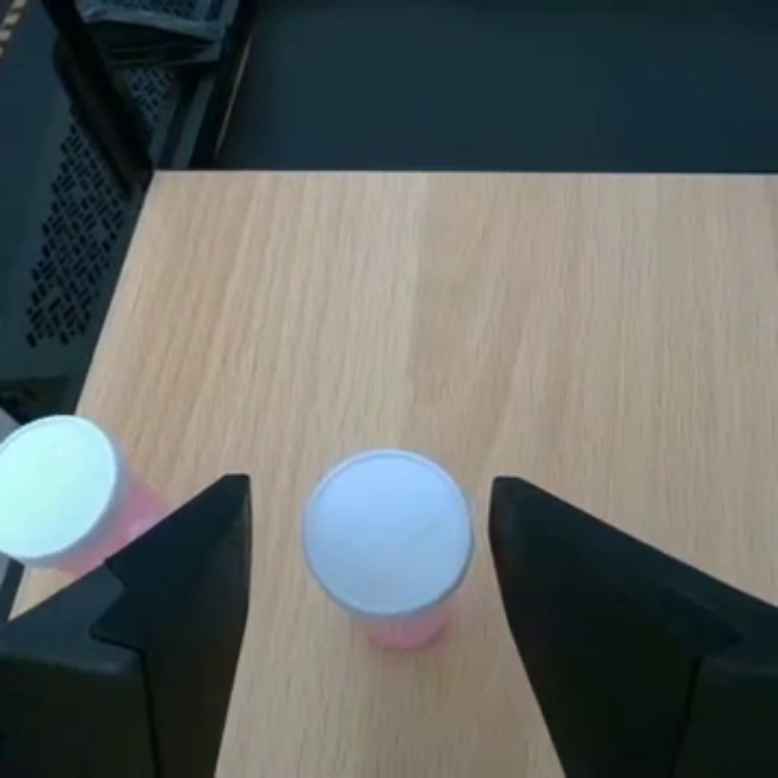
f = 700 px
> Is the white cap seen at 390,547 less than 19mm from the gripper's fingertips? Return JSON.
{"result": true}
